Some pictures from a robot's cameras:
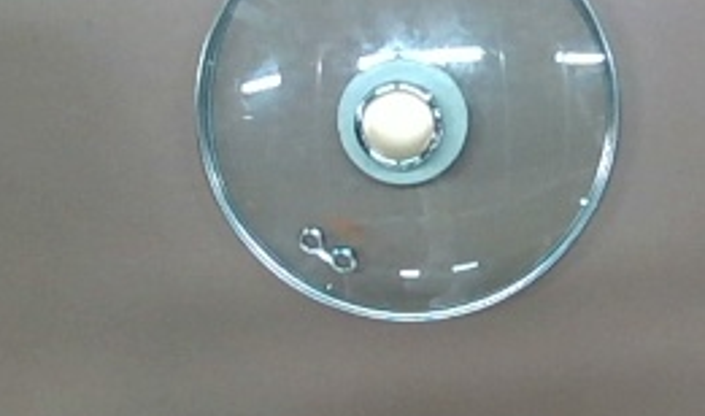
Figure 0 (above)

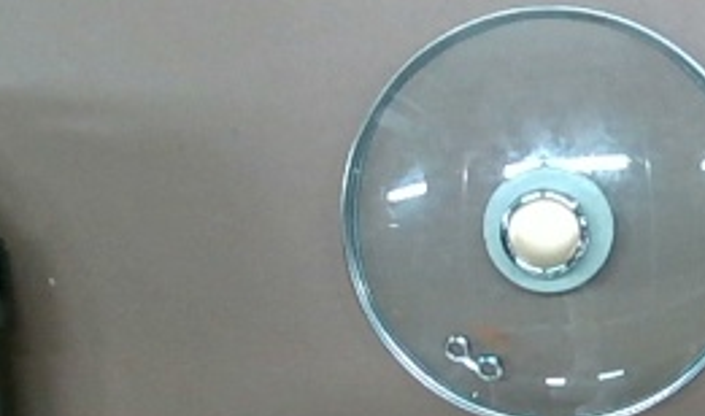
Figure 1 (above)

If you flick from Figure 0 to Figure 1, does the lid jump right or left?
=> Right.
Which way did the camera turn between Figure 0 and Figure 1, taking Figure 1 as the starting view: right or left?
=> Right.
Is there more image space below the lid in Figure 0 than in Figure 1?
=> Yes.
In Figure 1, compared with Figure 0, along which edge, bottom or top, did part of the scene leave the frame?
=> Bottom.
